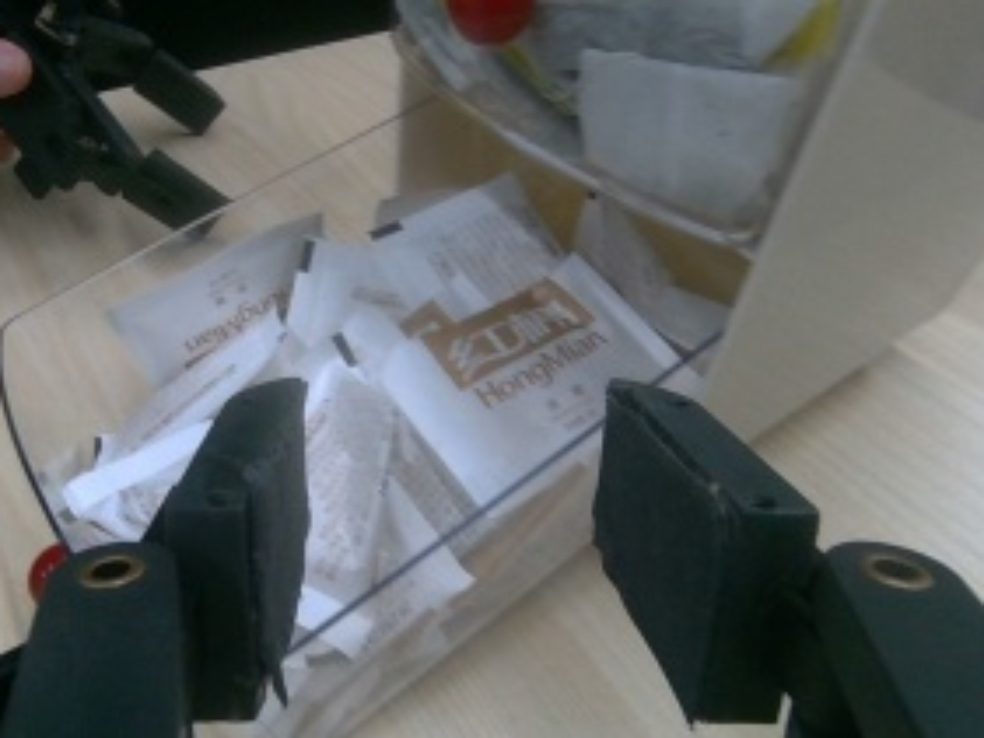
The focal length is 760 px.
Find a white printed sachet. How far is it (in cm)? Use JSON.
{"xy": [197, 309], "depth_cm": 21.9}
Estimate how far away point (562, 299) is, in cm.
19.8
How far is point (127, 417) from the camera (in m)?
0.230
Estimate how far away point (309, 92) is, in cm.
41.6
